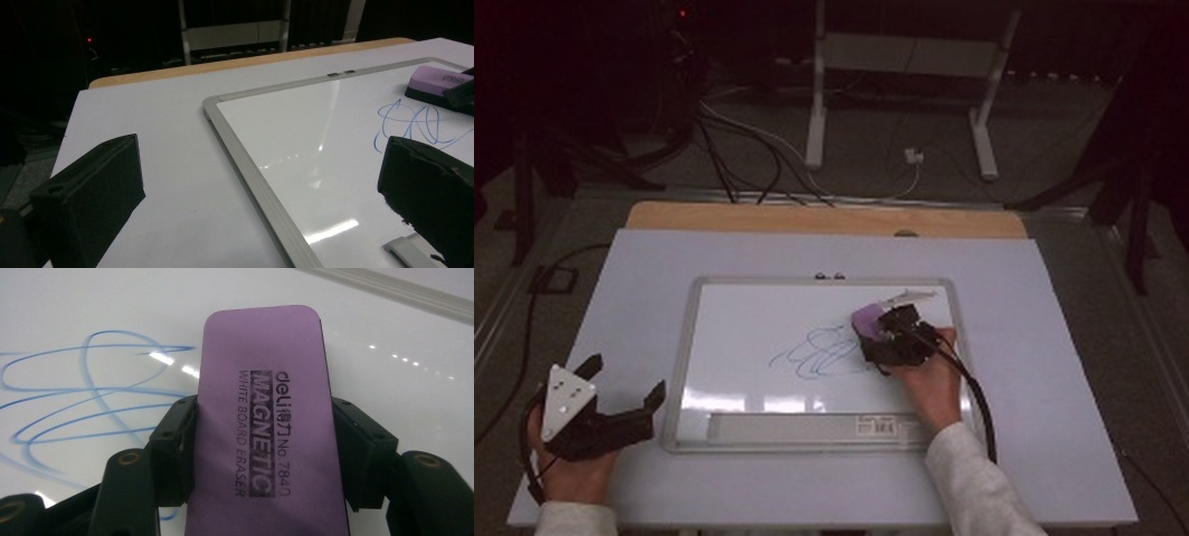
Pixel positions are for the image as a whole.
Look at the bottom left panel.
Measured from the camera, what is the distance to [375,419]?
0.383 ft

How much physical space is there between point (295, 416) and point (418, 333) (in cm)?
11.0

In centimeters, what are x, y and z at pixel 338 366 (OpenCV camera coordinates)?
(5.4, -1.8, 12.8)

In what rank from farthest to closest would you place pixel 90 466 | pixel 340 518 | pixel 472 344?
pixel 472 344, pixel 90 466, pixel 340 518

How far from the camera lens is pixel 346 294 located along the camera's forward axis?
0.481ft

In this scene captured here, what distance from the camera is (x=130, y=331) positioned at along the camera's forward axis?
140 mm

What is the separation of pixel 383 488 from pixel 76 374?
14.7 cm

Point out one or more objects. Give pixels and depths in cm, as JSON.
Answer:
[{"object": "purple magnetic whiteboard eraser", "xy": [267, 419], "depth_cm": 7.8}]

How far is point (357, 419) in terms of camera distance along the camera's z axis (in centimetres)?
7.4

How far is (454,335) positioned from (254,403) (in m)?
0.132

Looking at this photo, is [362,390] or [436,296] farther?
[436,296]

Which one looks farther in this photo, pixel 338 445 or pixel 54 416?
pixel 54 416

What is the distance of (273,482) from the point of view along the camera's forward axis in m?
0.072

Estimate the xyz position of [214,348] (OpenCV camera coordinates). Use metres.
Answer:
(-0.008, -0.019, 0.088)

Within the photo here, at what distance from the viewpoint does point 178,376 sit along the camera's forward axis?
12.8cm

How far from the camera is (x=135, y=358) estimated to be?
13.3cm

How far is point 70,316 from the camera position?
0.146 meters

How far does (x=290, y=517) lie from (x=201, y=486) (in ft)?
0.090
